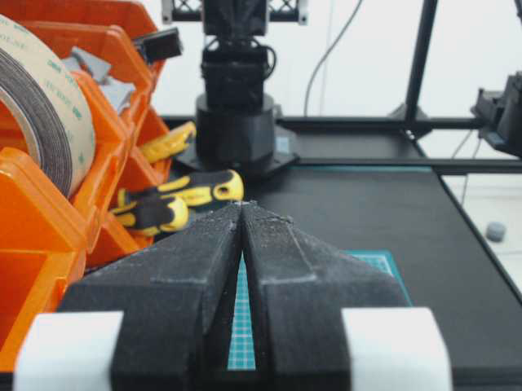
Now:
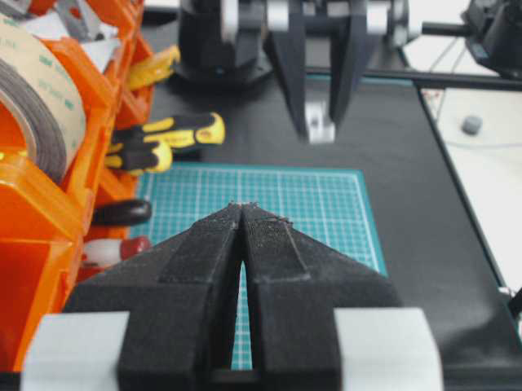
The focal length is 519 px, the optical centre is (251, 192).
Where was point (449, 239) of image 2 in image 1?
[495, 316]
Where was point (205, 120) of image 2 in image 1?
[222, 176]
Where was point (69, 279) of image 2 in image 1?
[65, 288]
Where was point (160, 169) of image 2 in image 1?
[175, 225]
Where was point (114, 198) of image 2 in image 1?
[125, 251]
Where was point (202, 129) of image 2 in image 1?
[220, 185]
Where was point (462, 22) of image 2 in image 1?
[472, 115]
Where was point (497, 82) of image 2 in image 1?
[517, 165]
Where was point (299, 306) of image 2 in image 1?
on the gripper
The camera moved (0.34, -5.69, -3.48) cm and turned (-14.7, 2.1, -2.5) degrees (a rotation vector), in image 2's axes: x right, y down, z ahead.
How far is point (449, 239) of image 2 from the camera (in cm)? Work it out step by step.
Same point in image 1: (495, 316)
Lens distortion: small
Without the rotation = (495, 316) rotated by (14.7, -2.1, 2.5) degrees = (463, 189)
Parallax in y = 189 - 239 = -50 px
Pixels from centre = 189 - 192 = -3 px
Depth = (focal length · move down - pixels from centre · move ahead) / parallax = (519 · (-5.69) - (-3) · (-3.48)) / (-50) = (-2953.11 - 10.44) / (-50) = -2963.55 / (-50) = 59.3 cm
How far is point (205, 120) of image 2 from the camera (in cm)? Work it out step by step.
Same point in image 1: (222, 176)
Lens distortion: small
Without the rotation = (222, 176) rotated by (14.7, -2.1, 2.5) degrees = (205, 37)
Parallax in y = 37 - 120 = -83 px
Pixels from centre = 37 - 192 = -155 px
Depth = (focal length · move down - pixels from centre · move ahead) / parallax = (519 · (-5.69) - (-155) · (-3.48)) / (-83) = (-2953.11 - 539.4) / (-83) = -3492.51 / (-83) = 42.1 cm
